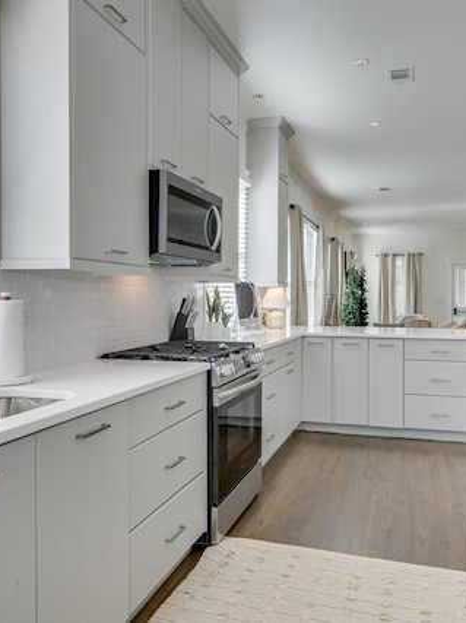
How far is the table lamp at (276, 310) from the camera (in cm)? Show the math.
Opposite edges: (275, 286), (275, 329)
Actual size ≈ 40.6 cm
Apparent size = 329 - 286 = 43 px
Focal length ≈ 500 px
Depth = focal length * actual size / apparent size = 500 * 40.6 / 43 = 472.1 cm
